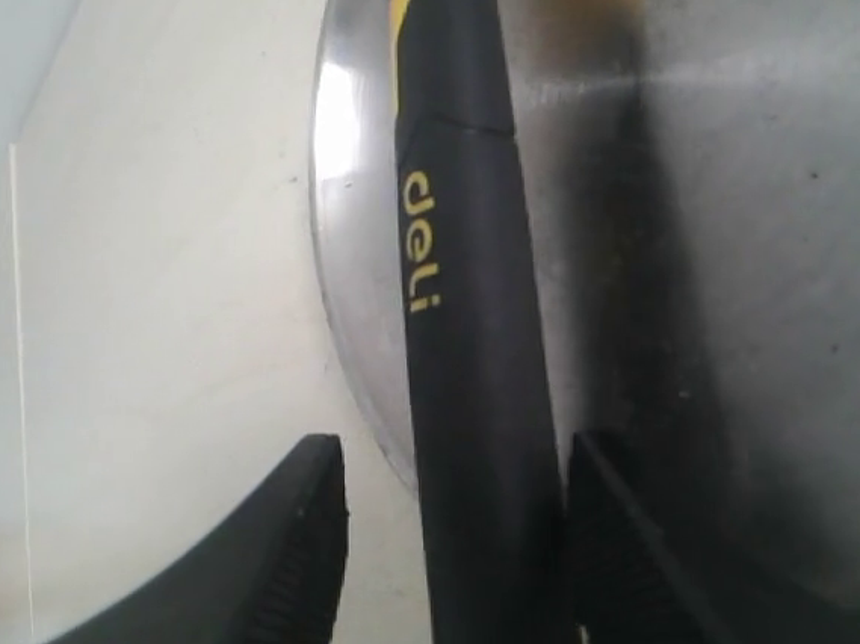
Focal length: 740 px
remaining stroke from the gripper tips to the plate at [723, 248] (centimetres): 2.2
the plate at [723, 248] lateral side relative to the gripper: right
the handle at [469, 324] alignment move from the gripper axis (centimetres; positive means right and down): (0.2, -2.6)
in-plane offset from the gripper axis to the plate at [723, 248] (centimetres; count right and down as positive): (4.6, -3.4)
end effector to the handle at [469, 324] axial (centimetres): 0.7
